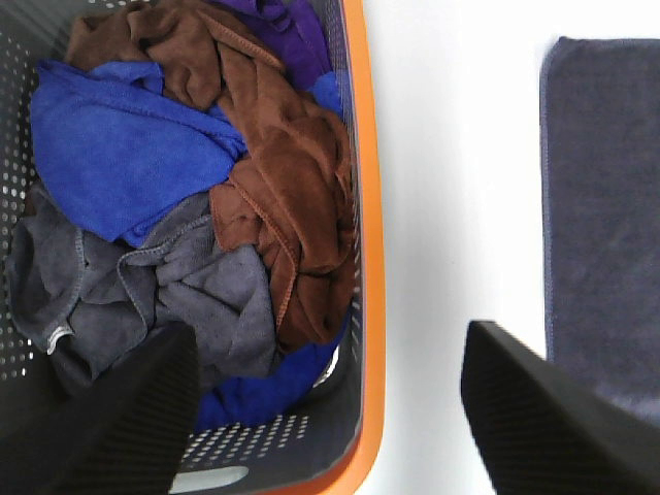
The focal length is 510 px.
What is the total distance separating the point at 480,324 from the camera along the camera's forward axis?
0.11m

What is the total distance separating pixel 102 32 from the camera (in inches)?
15.55

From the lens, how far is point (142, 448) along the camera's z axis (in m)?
0.09

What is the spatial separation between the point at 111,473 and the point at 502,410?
0.07m

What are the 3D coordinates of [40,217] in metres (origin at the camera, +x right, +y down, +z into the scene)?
(-0.214, -0.006, 0.383)

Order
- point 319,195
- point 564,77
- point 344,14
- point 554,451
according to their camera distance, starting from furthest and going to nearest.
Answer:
1. point 564,77
2. point 319,195
3. point 344,14
4. point 554,451

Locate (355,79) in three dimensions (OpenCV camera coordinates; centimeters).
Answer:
(1.3, -7.0, 24.5)

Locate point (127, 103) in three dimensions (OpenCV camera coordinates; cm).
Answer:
(-15.0, -9.1, 38.4)

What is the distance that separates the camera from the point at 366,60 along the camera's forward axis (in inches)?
9.77

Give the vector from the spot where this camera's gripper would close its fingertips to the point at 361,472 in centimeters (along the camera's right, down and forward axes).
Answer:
(1.4, 7.4, 9.8)

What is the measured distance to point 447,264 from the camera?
0.42 meters

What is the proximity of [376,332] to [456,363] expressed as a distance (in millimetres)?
210

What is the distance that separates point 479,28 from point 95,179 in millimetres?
343

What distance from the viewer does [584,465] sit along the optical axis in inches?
2.75

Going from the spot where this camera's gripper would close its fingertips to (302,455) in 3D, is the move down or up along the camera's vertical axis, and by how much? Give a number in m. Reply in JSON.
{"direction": "down", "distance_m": 0.093}

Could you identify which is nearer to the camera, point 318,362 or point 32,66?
point 318,362

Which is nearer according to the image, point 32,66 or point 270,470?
point 270,470

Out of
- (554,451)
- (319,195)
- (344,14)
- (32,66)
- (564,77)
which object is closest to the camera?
(554,451)

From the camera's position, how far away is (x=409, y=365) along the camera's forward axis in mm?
413

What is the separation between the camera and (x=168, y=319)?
1.171 feet

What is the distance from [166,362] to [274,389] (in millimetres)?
277

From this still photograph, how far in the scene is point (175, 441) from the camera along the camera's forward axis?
0.11 metres

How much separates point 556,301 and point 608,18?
25.2cm

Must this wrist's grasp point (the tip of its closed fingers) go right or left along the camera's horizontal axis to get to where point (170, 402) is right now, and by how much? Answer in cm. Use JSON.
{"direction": "left", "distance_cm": 3.1}

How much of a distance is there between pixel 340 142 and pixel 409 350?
17.9 cm

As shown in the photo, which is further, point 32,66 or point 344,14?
point 32,66

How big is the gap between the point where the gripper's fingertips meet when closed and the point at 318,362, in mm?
250
